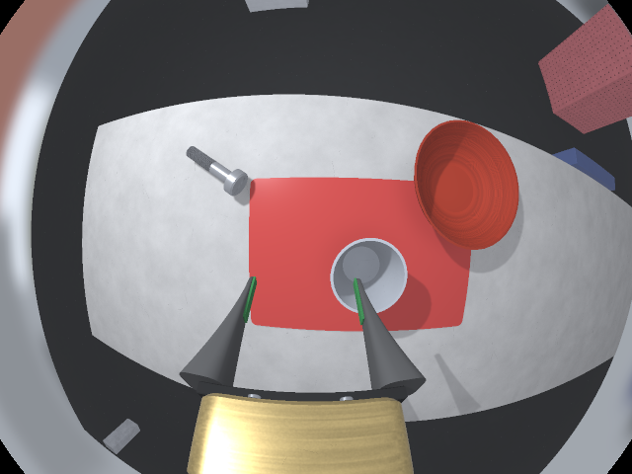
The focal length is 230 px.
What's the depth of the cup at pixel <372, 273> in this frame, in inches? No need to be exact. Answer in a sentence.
The camera sees the cup at pixel <372, 273> at a depth of 12 inches.

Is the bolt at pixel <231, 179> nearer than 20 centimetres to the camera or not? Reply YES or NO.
NO.

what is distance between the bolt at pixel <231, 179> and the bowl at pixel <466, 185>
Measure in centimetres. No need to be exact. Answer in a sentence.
The distance separating the bolt at pixel <231, 179> and the bowl at pixel <466, 185> is roughly 34 centimetres.

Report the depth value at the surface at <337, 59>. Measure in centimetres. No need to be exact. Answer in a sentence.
From where the picture was taken, the surface at <337, 59> is about 119 centimetres away.

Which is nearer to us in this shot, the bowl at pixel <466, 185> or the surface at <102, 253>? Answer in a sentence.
Comparing how far the bowl at pixel <466, 185> and the surface at <102, 253> are from the camera, the nearer is the bowl at pixel <466, 185>.

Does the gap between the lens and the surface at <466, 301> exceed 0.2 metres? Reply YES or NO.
YES.

